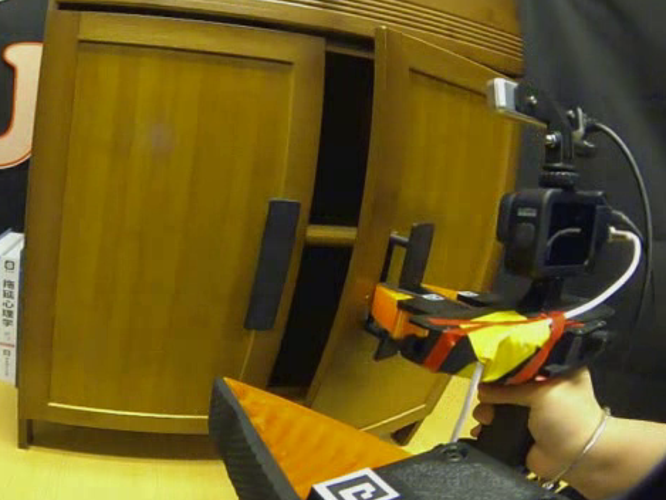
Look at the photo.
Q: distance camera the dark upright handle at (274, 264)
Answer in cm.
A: around 42.9 cm
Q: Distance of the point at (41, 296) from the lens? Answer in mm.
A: around 384 mm
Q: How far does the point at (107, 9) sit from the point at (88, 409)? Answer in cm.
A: around 50.4 cm
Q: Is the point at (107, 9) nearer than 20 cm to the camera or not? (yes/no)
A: no
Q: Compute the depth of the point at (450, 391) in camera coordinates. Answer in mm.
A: around 866 mm
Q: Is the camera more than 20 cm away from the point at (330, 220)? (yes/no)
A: yes
